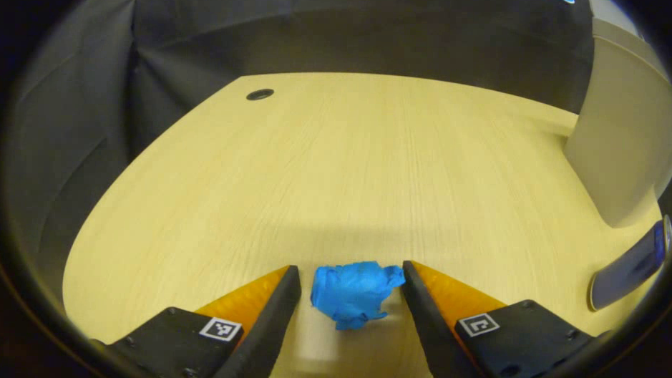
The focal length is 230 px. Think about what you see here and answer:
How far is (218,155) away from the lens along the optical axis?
0.278 metres

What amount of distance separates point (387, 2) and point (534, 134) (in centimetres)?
43.3

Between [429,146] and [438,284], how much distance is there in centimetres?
21.5

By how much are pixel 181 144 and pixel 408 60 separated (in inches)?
20.03

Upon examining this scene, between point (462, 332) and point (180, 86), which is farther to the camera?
point (180, 86)

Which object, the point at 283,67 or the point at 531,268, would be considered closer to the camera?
the point at 531,268

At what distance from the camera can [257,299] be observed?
0.107 metres

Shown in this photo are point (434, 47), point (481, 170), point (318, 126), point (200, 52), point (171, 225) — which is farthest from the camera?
point (200, 52)

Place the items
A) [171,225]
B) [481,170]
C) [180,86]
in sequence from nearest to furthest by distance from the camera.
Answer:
[171,225] → [481,170] → [180,86]

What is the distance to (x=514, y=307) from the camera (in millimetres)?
66

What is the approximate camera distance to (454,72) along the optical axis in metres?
0.430

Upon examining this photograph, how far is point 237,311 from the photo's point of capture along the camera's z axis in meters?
0.092

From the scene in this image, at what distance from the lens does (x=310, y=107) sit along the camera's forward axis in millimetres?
363

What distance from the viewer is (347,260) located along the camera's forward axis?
175 millimetres

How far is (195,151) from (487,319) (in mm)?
371

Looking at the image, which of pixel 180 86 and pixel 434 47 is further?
pixel 180 86

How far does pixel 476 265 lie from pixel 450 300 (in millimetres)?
87

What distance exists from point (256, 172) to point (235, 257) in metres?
0.117

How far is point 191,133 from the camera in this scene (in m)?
0.327

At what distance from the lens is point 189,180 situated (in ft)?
0.805

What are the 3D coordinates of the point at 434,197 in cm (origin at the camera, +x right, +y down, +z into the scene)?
(9.9, 1.1, 21.6)

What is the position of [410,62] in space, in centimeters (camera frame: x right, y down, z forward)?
(17.0, -33.2, 43.7)

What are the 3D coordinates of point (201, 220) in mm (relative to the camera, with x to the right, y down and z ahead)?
(-138, 38, 205)
